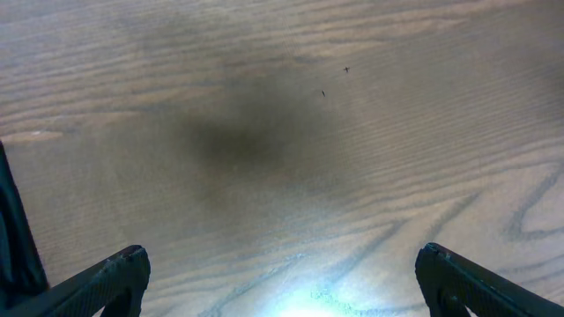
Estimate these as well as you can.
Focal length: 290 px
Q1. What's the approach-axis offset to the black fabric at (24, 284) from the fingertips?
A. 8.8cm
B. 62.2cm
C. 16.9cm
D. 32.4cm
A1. A

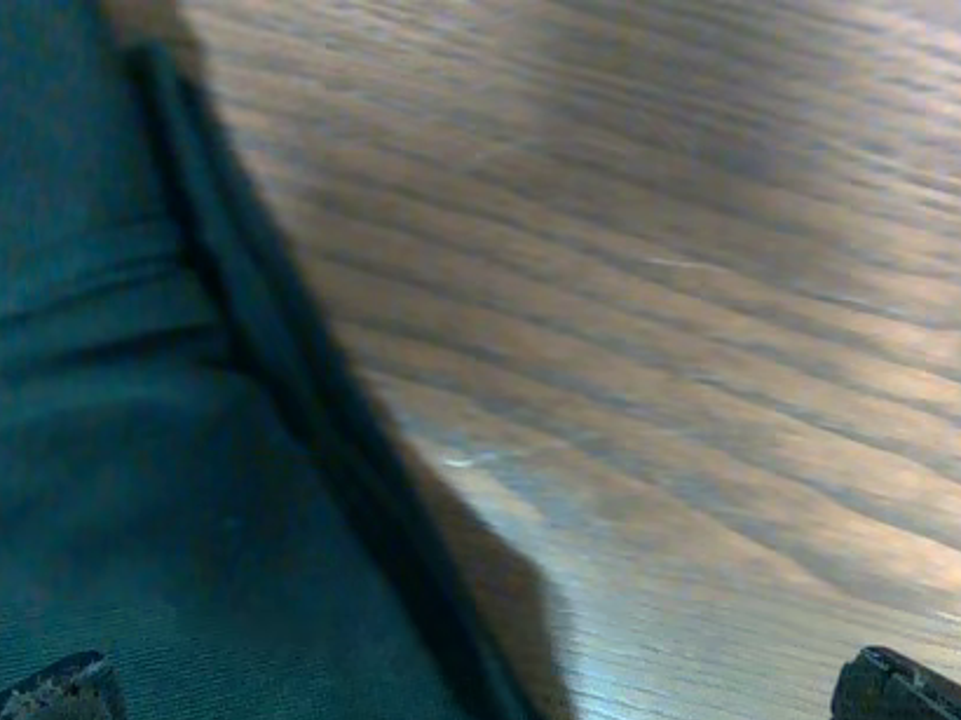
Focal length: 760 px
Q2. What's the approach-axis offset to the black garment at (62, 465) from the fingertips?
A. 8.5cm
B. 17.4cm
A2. A

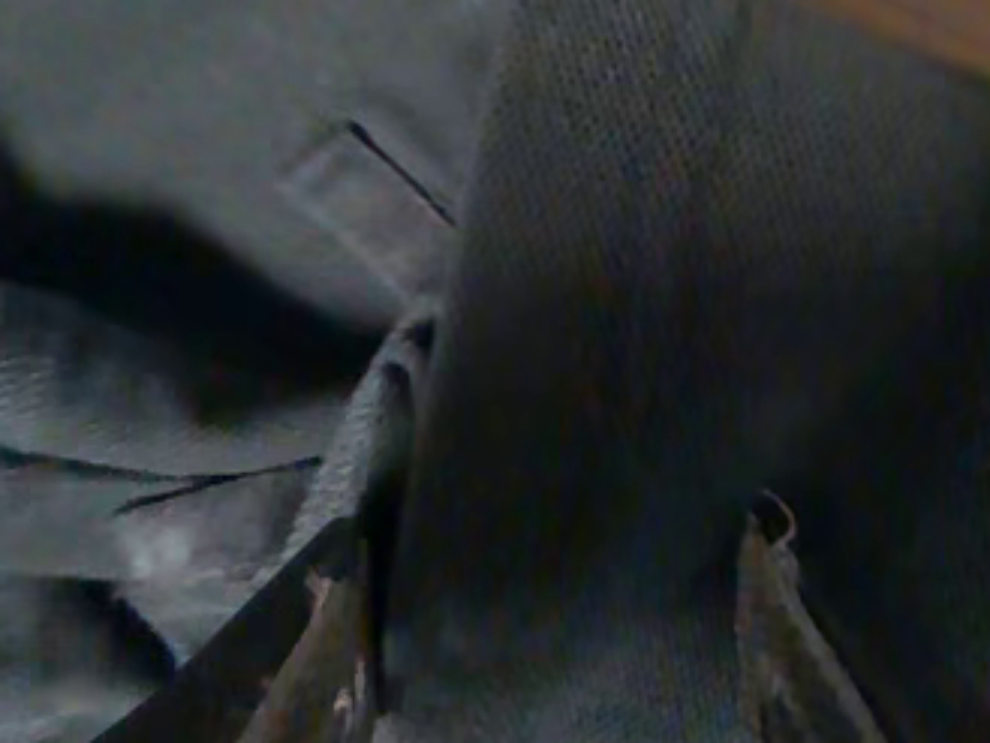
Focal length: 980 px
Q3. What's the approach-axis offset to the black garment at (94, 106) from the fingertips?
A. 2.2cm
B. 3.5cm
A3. B

